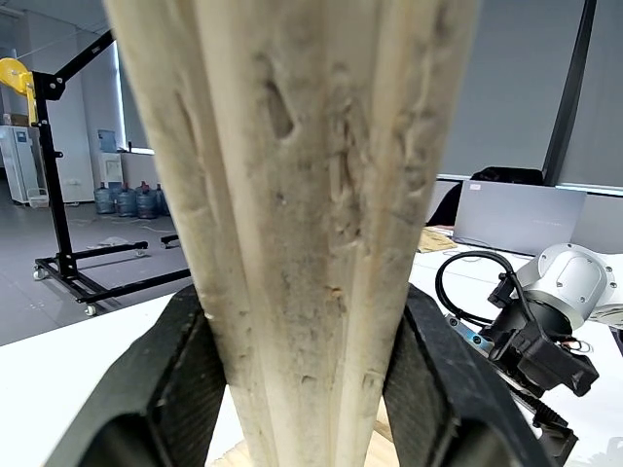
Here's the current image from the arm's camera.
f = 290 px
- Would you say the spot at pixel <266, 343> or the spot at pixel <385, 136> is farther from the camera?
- the spot at pixel <266, 343>
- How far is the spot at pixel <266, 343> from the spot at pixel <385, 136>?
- approx. 5.0 cm
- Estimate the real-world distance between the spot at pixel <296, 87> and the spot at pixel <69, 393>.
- approx. 42.0 cm
